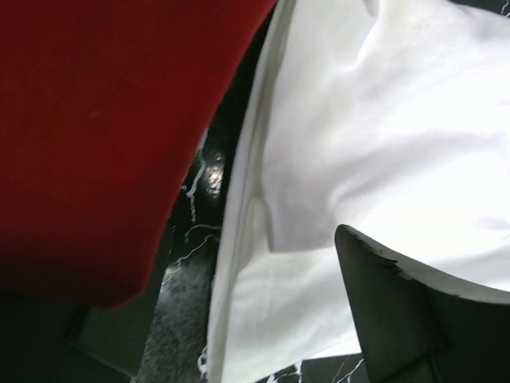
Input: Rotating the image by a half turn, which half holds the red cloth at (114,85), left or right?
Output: right
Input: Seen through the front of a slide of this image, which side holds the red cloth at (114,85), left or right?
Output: left
